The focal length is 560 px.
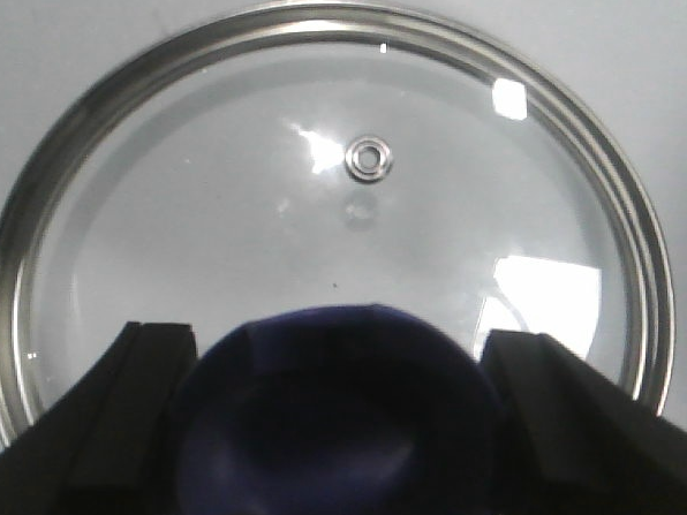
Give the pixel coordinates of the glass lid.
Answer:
[326, 195]

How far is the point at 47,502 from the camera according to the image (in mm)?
69

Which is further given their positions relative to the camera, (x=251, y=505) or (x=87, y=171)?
(x=87, y=171)

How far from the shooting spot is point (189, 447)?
0.086 metres

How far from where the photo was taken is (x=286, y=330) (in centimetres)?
8.3

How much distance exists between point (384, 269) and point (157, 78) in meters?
0.081

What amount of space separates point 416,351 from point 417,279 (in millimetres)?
84

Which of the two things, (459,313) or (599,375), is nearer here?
(599,375)

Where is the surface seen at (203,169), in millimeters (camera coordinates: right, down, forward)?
(-39, -25, 157)

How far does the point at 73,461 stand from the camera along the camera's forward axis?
0.074 m

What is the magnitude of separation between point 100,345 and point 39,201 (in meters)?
0.044

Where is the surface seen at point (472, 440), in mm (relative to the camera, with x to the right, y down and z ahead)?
(20, 28, 88)

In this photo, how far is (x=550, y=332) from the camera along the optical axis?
0.174 metres

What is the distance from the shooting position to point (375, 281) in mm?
168

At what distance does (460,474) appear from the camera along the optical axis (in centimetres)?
8.9

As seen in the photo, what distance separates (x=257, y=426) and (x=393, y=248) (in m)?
0.088

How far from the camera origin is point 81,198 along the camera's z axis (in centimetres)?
15.9

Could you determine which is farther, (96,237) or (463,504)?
(96,237)
